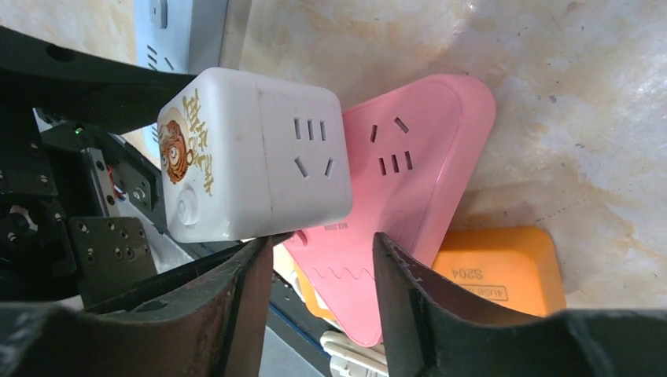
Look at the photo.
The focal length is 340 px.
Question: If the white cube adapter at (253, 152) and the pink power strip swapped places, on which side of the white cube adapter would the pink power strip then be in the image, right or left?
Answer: Left

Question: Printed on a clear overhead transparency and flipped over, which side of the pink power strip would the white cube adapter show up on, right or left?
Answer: Right

